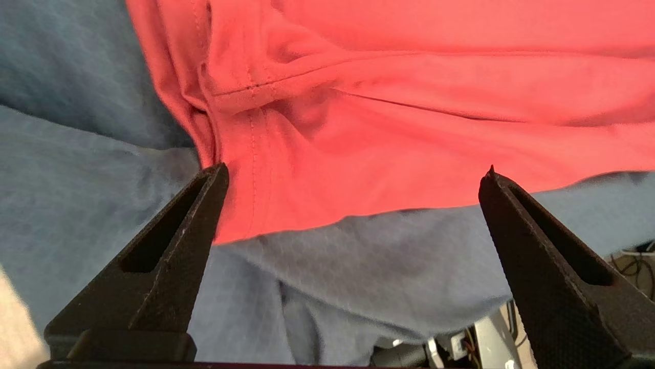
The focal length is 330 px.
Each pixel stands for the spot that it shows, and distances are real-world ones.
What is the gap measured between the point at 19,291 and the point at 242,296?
0.337ft

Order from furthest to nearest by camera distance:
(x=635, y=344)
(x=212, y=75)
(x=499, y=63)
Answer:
(x=499, y=63), (x=212, y=75), (x=635, y=344)

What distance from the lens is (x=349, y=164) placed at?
17.3 cm

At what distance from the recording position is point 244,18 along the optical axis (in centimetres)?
14.5

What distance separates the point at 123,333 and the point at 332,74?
13.4 centimetres

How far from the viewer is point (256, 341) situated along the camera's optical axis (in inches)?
7.43

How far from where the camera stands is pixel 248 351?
0.19 metres

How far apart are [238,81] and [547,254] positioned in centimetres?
12.9

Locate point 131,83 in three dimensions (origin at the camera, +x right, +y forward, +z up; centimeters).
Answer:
(-8.9, 15.0, 4.8)

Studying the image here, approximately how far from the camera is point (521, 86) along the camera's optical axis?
0.21 meters

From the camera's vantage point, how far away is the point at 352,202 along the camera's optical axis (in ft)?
0.58

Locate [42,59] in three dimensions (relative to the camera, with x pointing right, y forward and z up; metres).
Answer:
(-0.123, 0.142, 0.056)

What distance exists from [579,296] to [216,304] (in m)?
0.16

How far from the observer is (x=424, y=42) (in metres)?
0.18

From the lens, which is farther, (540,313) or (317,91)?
(317,91)

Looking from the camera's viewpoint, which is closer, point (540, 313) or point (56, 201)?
point (540, 313)

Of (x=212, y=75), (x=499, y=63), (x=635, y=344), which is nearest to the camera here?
(x=635, y=344)

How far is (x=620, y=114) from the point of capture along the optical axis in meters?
0.23

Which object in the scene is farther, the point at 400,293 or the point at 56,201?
the point at 400,293

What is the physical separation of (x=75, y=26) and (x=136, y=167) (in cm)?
6.4

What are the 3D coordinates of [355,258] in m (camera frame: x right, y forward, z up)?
(0.016, 0.195, -0.040)

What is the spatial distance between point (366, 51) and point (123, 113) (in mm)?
119

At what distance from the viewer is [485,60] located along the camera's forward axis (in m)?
0.20
